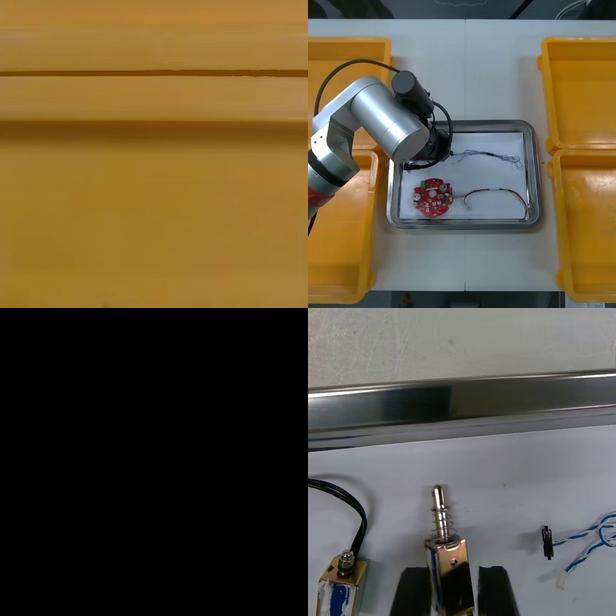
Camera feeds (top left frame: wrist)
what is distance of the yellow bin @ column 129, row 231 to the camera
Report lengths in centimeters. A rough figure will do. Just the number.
23
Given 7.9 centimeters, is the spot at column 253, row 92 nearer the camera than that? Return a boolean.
False
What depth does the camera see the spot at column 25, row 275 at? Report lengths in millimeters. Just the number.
226
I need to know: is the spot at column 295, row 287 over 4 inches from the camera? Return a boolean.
True
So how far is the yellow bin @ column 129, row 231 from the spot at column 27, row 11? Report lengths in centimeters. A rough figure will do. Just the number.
12
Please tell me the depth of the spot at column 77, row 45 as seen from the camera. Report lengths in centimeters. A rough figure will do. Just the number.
15
